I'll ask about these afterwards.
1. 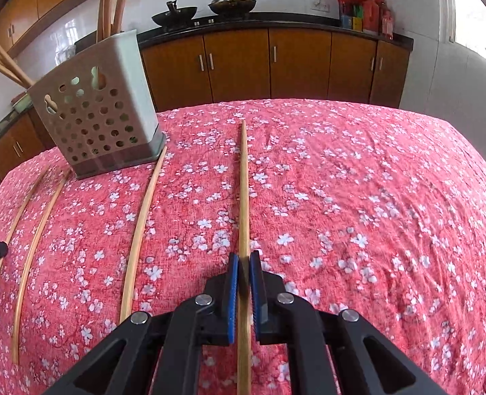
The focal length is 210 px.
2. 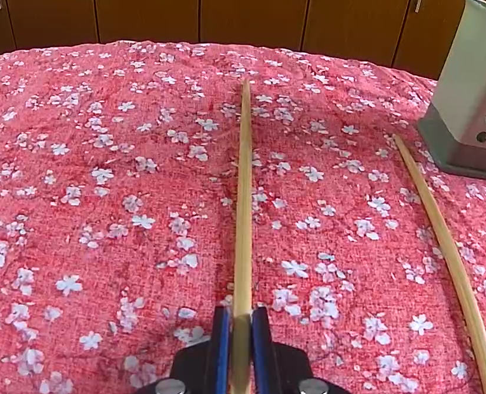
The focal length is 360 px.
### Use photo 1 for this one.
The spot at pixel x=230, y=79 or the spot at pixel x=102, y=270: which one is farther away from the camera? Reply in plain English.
That's the spot at pixel x=230, y=79.

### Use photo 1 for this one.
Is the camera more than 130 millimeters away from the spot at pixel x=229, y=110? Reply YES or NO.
YES

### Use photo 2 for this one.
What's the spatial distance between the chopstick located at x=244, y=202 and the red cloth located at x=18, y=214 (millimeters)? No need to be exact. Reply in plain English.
Looks like 114 millimeters.

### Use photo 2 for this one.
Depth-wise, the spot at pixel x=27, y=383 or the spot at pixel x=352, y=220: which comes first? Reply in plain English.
The spot at pixel x=27, y=383.

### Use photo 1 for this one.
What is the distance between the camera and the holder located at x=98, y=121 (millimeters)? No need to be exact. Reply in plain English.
168 millimeters or so.

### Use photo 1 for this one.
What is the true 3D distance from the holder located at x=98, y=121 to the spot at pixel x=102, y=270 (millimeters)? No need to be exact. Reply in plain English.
They're about 147 millimeters apart.

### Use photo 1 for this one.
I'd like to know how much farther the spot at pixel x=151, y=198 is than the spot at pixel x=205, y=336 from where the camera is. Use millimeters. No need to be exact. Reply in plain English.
113 millimeters more distance.

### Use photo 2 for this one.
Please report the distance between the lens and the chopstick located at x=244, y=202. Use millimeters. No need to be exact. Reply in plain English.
Its depth is about 167 millimeters.

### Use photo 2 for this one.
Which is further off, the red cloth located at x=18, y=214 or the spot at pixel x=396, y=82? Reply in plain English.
The spot at pixel x=396, y=82, I'd say.

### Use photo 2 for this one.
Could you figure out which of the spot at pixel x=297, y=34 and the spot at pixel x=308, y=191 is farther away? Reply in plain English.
My answer is the spot at pixel x=297, y=34.

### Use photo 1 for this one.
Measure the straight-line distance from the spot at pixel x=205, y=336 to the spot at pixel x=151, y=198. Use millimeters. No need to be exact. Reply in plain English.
Estimated: 141 millimeters.

